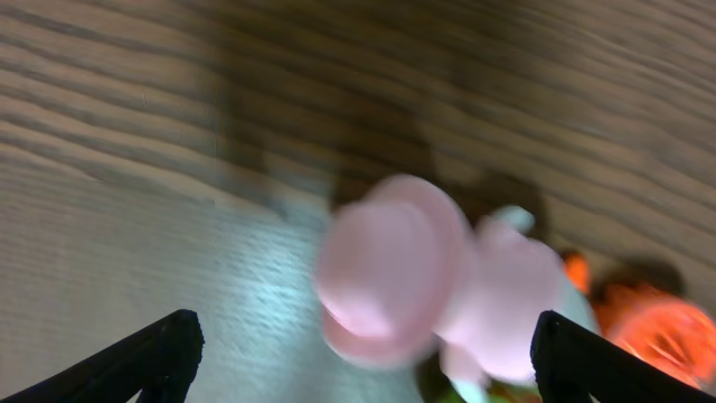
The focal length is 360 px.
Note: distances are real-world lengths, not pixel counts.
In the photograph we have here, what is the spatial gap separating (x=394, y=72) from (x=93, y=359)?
0.130m

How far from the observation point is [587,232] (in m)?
0.169

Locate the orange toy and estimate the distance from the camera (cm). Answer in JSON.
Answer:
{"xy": [660, 335], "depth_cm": 15.5}

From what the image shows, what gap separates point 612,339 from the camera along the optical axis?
0.512ft

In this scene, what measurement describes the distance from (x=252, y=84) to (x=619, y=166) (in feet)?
0.538

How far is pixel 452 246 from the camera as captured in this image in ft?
0.361

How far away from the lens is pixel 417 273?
0.109 metres

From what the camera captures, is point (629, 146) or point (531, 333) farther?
point (629, 146)

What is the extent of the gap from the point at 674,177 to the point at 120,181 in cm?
24.4

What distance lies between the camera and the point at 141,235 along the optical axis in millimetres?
153

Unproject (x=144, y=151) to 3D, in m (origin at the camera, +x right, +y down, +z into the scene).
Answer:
(-0.087, -0.020, 0.145)

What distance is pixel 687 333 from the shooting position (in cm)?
15.6

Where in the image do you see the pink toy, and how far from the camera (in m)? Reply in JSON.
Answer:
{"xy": [414, 269], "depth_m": 0.109}

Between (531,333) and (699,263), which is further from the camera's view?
(699,263)

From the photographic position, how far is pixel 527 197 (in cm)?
16.3

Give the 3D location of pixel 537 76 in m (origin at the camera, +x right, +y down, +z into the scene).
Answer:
(0.074, -0.052, 0.151)

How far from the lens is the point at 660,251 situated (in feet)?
0.574

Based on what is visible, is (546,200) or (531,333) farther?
(546,200)

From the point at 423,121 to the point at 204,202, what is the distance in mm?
98
